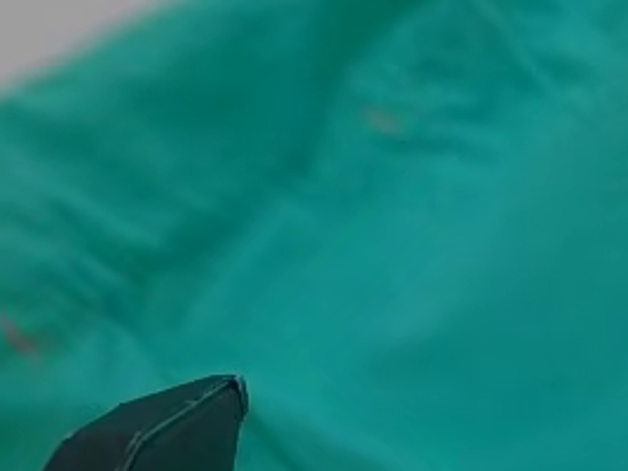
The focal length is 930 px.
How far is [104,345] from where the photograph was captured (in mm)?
213

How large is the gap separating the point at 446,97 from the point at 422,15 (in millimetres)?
31

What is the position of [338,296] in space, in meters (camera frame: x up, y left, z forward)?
(-0.014, -0.006, 0.207)

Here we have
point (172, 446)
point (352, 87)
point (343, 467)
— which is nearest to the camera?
point (172, 446)

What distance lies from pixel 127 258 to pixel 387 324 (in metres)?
0.072

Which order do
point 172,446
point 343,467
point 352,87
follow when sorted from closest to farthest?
point 172,446 < point 343,467 < point 352,87

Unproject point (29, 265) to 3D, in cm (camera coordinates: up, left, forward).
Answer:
(-0.7, 6.4, 22.3)

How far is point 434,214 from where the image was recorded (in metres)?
0.212

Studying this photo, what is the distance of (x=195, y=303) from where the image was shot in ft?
0.718

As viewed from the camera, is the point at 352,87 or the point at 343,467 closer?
the point at 343,467

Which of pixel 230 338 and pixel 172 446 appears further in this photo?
pixel 230 338

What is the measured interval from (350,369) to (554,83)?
88 millimetres

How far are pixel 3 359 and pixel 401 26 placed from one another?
0.130 meters

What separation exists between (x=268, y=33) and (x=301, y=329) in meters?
0.097

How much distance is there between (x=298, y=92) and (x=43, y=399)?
101mm

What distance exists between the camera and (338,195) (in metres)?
0.227

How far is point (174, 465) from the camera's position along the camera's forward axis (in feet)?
0.271

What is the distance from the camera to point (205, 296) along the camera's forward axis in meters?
0.219

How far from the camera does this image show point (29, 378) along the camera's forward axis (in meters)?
0.205

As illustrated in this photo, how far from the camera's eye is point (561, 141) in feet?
0.677

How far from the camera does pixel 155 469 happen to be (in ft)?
0.256

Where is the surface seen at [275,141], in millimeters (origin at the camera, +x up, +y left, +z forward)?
(24, 9, 244)
